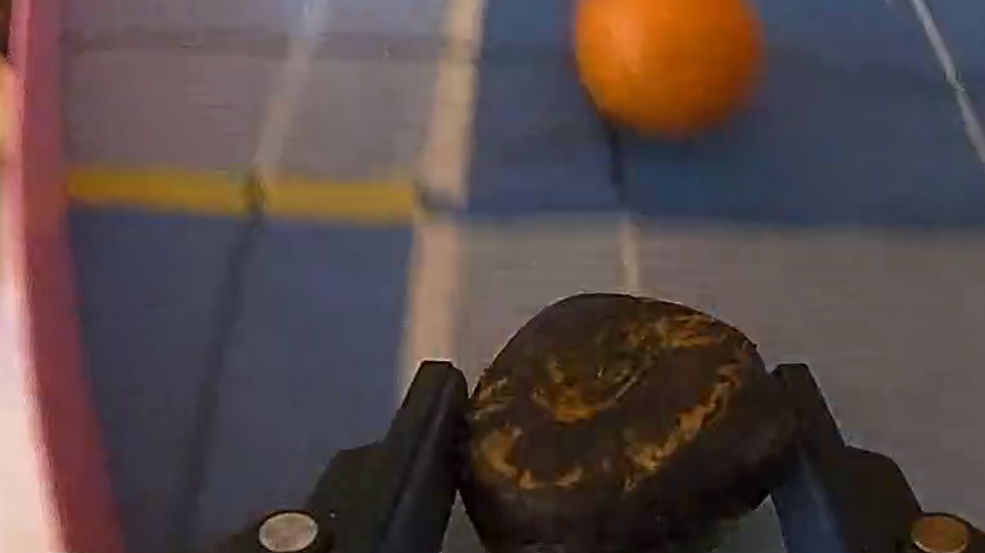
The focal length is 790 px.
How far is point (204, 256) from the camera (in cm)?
14.6
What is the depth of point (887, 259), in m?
0.166
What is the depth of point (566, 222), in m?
0.163
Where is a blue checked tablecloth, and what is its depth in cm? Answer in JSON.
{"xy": [874, 256], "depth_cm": 16.6}
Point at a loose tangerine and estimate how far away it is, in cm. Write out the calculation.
Pixel: (669, 41)
Opposite edges: (571, 42), (764, 42)
Apparent span = 764 − 571 = 193 px
Physical span ≈ 4.1 cm
Distance from the camera = focal length × physical span / apparent span = 790 × 4.1 / 193 = 16.8 cm
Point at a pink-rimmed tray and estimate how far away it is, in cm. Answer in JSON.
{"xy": [35, 103], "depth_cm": 13.9}
